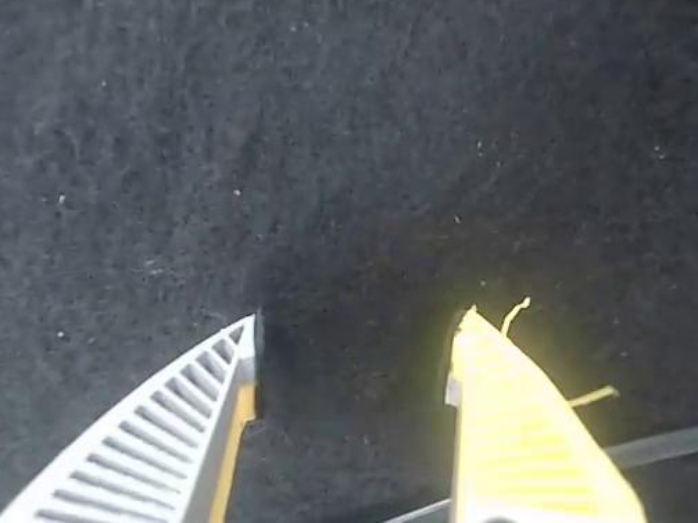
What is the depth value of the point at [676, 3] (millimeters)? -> About 112 millimeters.
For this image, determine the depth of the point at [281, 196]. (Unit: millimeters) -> About 117 millimeters.
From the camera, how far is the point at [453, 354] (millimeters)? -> About 112 millimeters.
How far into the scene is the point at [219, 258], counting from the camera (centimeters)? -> About 11.9 centimeters.
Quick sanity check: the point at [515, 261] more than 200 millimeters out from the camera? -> No.
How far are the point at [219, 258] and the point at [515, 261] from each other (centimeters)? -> About 5.6 centimeters.
